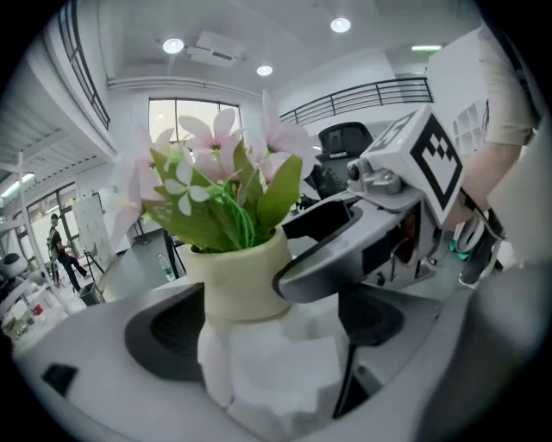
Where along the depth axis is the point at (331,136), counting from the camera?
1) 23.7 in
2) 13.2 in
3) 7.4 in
1) 23.7 in

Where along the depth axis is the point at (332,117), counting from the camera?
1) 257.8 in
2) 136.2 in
2) 136.2 in

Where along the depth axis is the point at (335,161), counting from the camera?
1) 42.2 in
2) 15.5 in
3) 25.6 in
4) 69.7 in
3) 25.6 in

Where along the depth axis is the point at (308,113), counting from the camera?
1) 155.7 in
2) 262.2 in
1) 155.7 in

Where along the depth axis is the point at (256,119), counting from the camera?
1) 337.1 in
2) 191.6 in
2) 191.6 in

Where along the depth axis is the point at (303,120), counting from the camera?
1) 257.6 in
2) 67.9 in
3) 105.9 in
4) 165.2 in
4) 165.2 in

